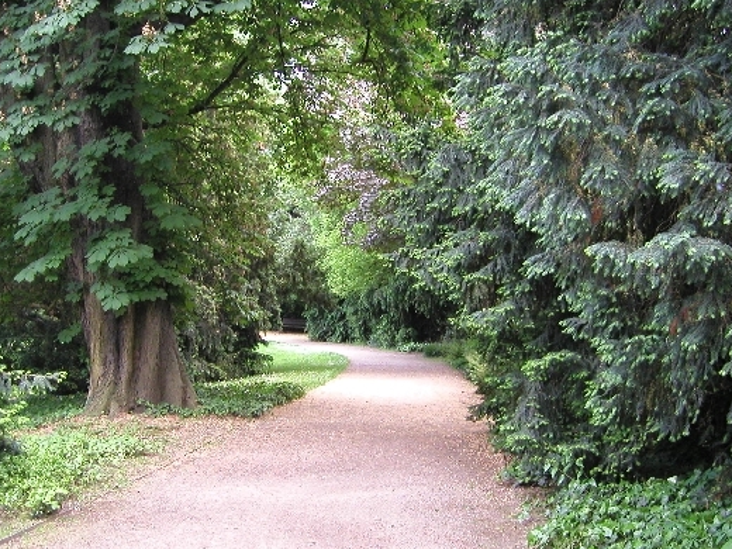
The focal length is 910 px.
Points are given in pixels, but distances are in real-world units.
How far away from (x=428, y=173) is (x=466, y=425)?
5217 millimetres

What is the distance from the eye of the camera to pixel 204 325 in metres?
17.6

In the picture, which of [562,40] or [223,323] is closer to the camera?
[562,40]

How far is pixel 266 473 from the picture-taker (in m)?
8.76

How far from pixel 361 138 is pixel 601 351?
11.8 meters

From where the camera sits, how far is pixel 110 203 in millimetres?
11063

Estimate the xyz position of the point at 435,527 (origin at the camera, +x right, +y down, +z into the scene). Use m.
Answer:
(0.52, 1.89, 6.92)

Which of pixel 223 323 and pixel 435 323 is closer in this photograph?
pixel 223 323

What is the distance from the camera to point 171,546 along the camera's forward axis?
615 cm

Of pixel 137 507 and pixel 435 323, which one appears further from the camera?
pixel 435 323

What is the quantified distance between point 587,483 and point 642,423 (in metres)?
0.73

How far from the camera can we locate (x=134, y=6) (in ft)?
30.9

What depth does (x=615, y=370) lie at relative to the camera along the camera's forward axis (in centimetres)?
571

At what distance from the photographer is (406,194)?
8.76 m

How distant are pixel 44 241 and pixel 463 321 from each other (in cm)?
602

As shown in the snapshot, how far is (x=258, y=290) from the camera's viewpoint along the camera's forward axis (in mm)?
20535

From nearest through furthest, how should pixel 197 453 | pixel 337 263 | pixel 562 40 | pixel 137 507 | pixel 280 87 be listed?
pixel 562 40
pixel 137 507
pixel 197 453
pixel 280 87
pixel 337 263

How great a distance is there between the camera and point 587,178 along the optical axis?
525 cm

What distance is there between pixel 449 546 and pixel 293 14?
26.6 ft

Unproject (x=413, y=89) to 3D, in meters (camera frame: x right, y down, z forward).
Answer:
(0.66, -2.62, 12.92)

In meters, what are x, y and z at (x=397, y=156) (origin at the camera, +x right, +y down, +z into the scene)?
(0.32, -1.21, 9.39)

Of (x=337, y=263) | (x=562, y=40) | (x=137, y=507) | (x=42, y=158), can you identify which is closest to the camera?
(x=562, y=40)

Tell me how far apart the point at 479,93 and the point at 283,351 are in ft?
80.7
